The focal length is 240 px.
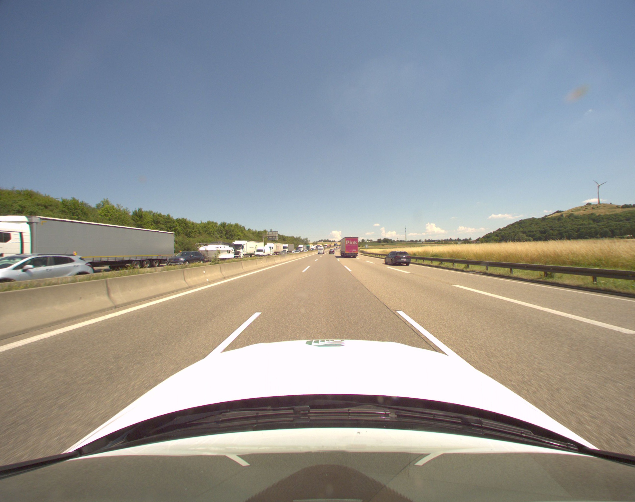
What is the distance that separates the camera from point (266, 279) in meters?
13.0

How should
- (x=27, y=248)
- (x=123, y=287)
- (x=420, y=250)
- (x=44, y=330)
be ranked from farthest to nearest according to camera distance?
(x=420, y=250)
(x=27, y=248)
(x=123, y=287)
(x=44, y=330)

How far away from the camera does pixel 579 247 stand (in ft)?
41.6

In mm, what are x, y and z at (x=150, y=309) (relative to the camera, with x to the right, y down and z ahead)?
(-4704, 1616, 6508)

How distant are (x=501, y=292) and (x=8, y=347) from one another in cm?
1238

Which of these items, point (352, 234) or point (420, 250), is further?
point (352, 234)

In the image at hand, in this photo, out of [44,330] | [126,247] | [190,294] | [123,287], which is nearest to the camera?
[44,330]

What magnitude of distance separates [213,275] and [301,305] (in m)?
7.89

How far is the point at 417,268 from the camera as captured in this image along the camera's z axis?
2007 cm

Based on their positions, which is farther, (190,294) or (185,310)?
(190,294)

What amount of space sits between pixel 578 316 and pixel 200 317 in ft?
28.4

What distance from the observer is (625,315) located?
17.9 ft

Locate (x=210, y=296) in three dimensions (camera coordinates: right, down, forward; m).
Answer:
(-3.83, 1.58, 8.17)

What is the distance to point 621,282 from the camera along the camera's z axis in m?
8.66

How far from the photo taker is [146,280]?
8.01 metres

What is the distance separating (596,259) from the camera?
11664 millimetres

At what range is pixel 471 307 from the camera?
6319 millimetres

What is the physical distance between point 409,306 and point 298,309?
3.02m

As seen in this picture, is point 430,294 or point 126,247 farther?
point 126,247

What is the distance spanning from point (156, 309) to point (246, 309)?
2311 millimetres

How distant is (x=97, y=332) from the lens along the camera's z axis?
15.0ft

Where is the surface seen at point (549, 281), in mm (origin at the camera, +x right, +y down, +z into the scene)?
(9959, 1385, 10389)

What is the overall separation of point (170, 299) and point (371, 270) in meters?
13.3
